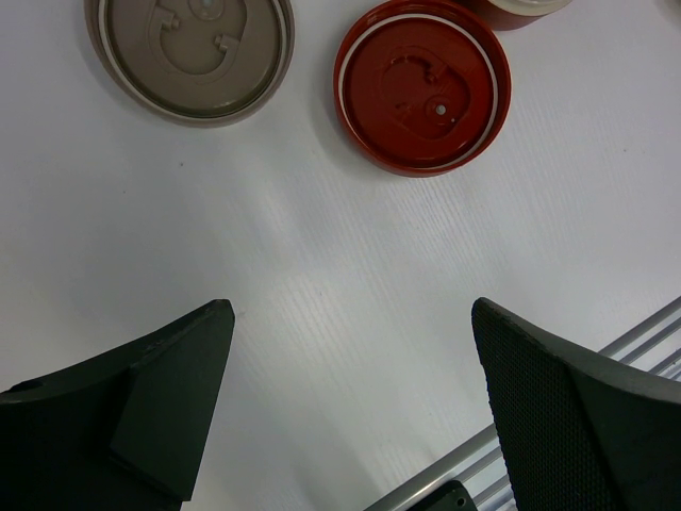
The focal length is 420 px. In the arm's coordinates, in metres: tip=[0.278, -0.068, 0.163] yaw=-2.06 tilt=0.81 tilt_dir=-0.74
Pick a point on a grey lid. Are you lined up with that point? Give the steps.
Grey lid: pixel (202, 61)
Going straight down, the gripper lands at: (299, 264)
Gap right in the image: about -0.060 m
Gap up in the image: about 0.129 m
Image right, in the arm's axes = (cos(yaw), sin(yaw)) = (cos(-2.06), sin(-2.06)) = (-0.470, -0.883)
Image up, in the arm's axes = (-sin(yaw), cos(yaw)) = (0.883, -0.470)
Move = gap right * image right + gap up * image up = -0.060 * (-0.470, -0.883) + 0.129 * (0.883, -0.470) = (0.142, -0.008) m
Goal = tip + move = (0.278, -0.068) + (0.142, -0.008) = (0.420, -0.076) m
Length of the move = sqrt(0.142^2 + (-0.008)^2) = 0.142 m
Lined up (within 0.02 m)? 0.142 >= 0.02, so no
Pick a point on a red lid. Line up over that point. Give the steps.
Red lid: pixel (421, 77)
Going straight down, the gripper lands at: (299, 264)
Gap right in the image: about 0.083 m
Gap up in the image: about 0.127 m
Image right, in the arm's axes = (cos(yaw), sin(yaw)) = (cos(-2.06), sin(-2.06)) = (-0.470, -0.883)
Image up, in the arm's axes = (-sin(yaw), cos(yaw)) = (0.883, -0.470)
Move = gap right * image right + gap up * image up = 0.083 * (-0.470, -0.883) + 0.127 * (0.883, -0.470) = (0.073, -0.133) m
Goal = tip + move = (0.278, -0.068) + (0.073, -0.133) = (0.351, -0.201) m
Length of the move = sqrt(0.073^2 + (-0.133)^2) = 0.152 m
Lined up before moving (within 0.02 m)? 0.152 >= 0.02, so no
